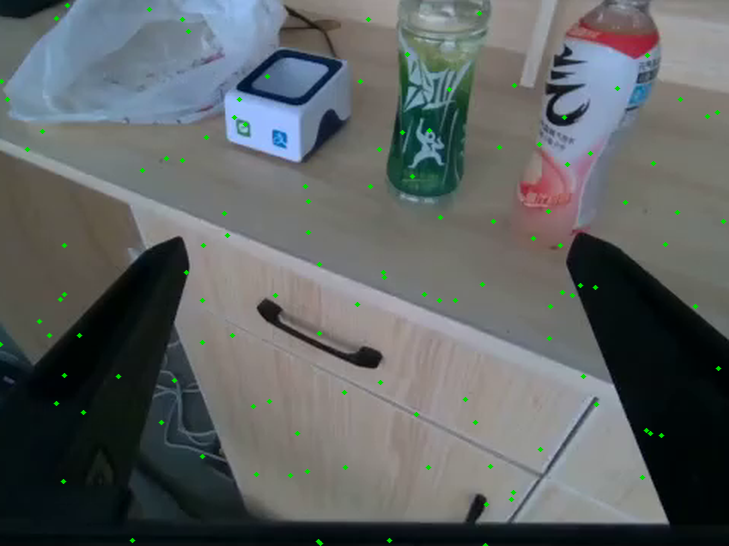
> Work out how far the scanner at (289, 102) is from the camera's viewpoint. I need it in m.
From the lens, the scanner at (289, 102) is about 0.491 m away.
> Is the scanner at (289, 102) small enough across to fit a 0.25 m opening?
yes
